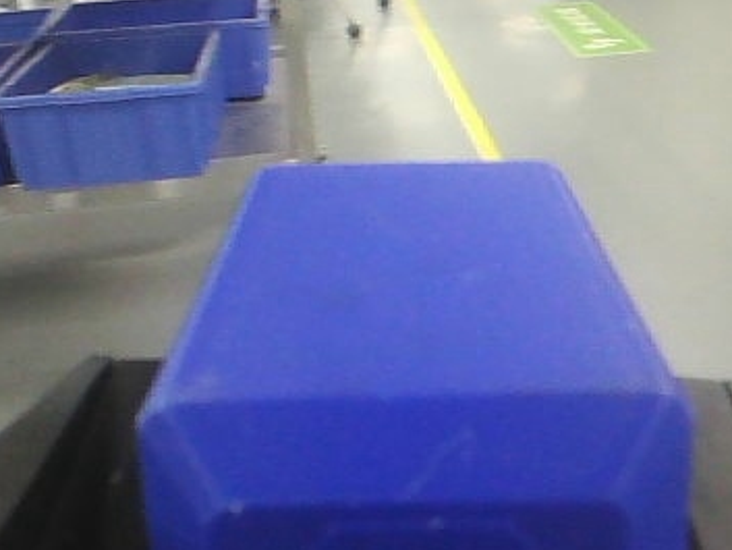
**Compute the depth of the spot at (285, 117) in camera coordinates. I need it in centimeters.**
The spot at (285, 117) sits about 202.5 cm away.

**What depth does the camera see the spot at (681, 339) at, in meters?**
Close to 1.951 m.

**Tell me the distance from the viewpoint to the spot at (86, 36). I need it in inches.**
79.6 in or so.

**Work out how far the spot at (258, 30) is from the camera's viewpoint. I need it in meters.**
It's 2.044 m away.

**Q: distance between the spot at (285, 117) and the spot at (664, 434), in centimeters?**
~198.1 cm

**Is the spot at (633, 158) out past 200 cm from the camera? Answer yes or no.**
yes

